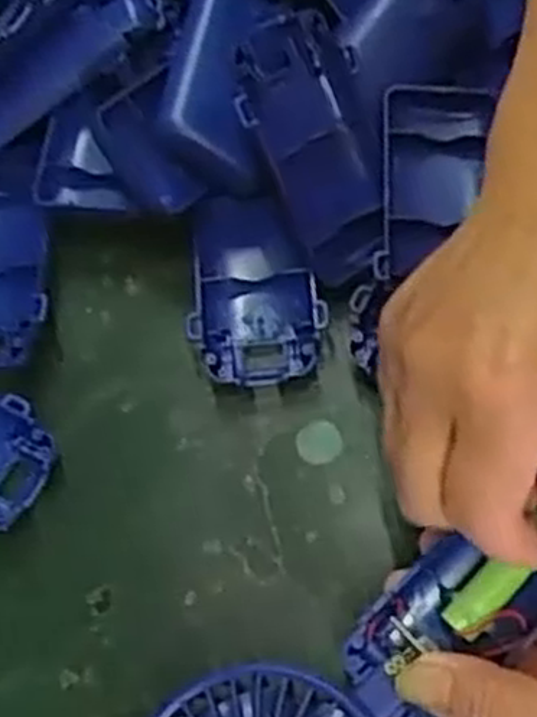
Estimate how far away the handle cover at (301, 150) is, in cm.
38.9
